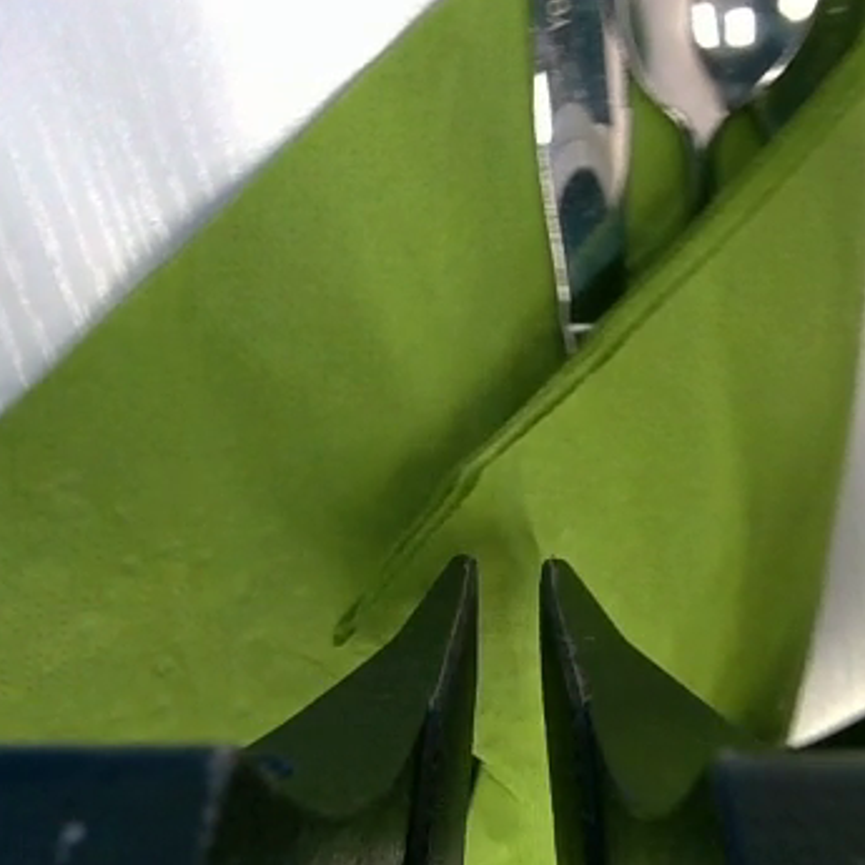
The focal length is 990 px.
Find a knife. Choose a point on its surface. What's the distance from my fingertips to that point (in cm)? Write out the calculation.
Where the fingertips would meet: at (504, 590), depth: about 14.9 cm
Knife: at (582, 101), depth: about 15.4 cm
Ahead = object depth - fingertip depth = 15.4 - 14.9 = 0.5 cm
Right of the fingertips: about 1.2 cm
Down from the fingertips: about -7.6 cm
Total distance = sqrt(ahead^2 + right^2 + down^2) = sqrt(0.5^2 + 1.2^2 + (-7.6)^2) = 7.7 cm
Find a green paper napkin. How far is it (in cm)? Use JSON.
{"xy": [332, 402], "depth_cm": 15.0}
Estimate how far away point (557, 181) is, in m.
0.155
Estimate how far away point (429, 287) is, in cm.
15.5
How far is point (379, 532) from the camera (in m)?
0.155
